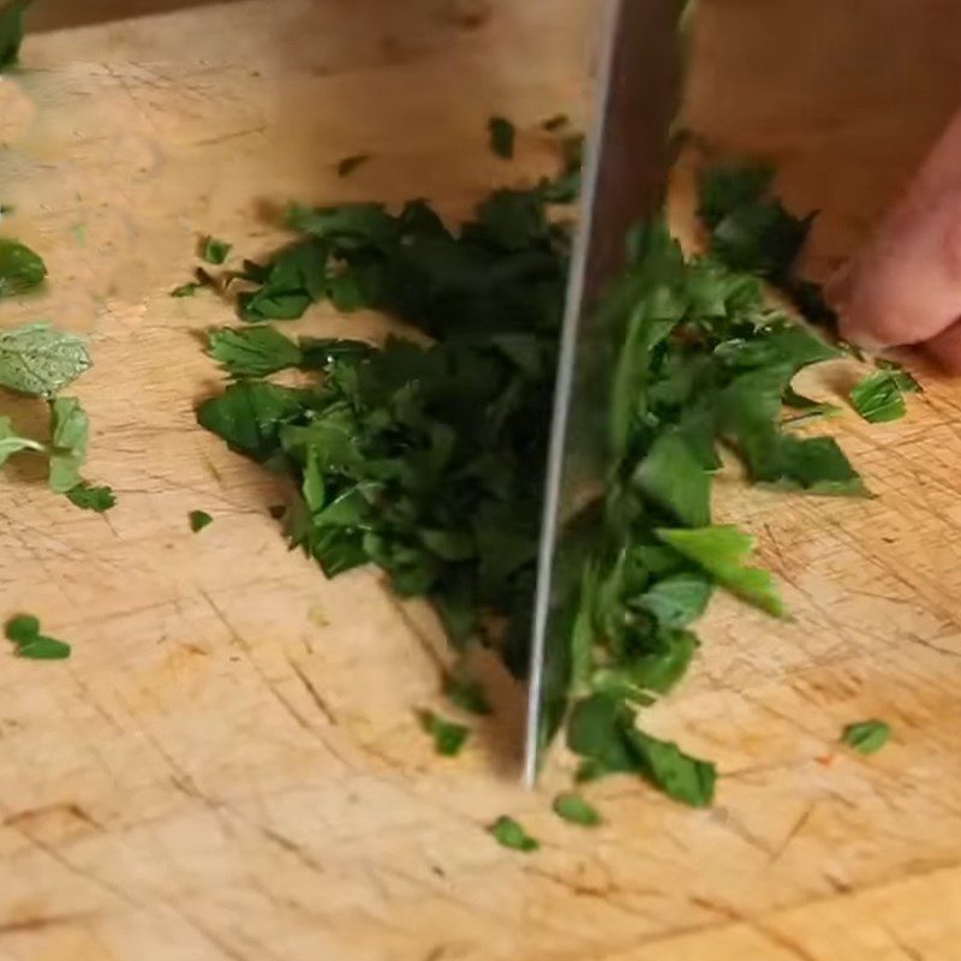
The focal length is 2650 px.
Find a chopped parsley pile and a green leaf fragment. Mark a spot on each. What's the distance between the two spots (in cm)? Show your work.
Chopped parsley pile: at (487, 424), depth ≈ 48.0 cm
Green leaf fragment: at (728, 562), depth ≈ 46.5 cm
Gap across the image ≈ 4.9 cm
Depth gap = 48.0 - 46.5 = 1.5 cm
Straight-line distance = √(gap across the image² + depth gap²) = √(4.9² + 1.5²) = 5.1 cm
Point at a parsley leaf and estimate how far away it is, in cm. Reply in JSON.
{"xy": [636, 752], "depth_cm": 44.1}
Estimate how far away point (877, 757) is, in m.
0.445
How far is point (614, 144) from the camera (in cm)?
40.5
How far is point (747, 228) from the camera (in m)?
0.529
